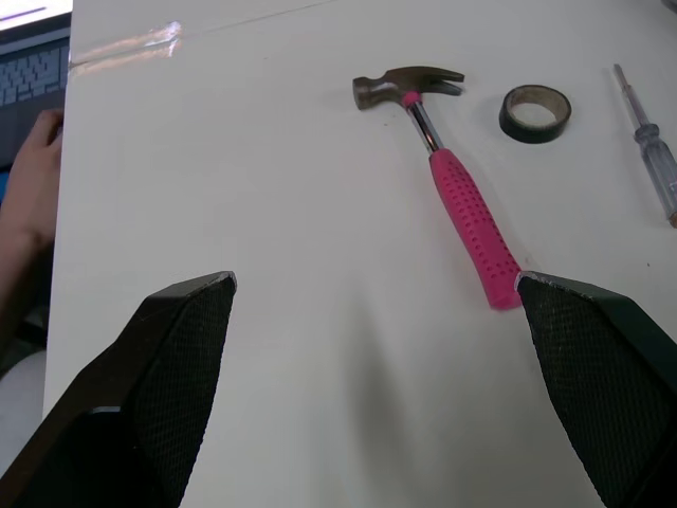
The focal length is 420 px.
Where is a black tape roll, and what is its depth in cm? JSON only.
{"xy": [530, 94], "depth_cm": 27.1}
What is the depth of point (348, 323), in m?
0.211
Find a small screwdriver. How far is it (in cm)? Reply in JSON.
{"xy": [661, 166], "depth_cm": 23.8}
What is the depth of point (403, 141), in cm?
26.2
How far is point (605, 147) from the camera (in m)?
0.249
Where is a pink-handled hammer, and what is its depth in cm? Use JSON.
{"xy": [403, 85], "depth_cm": 27.4}
